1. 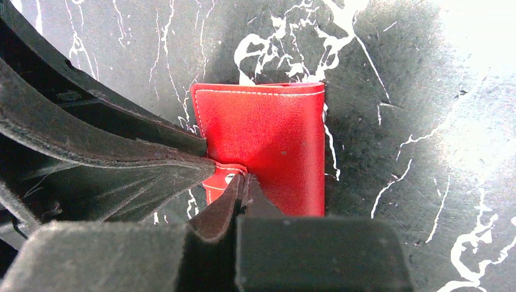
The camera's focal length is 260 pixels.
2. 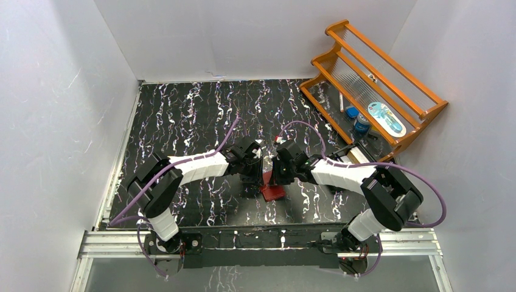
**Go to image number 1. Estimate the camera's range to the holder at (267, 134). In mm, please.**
137 millimetres

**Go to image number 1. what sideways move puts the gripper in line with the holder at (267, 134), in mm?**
right 13 millimetres

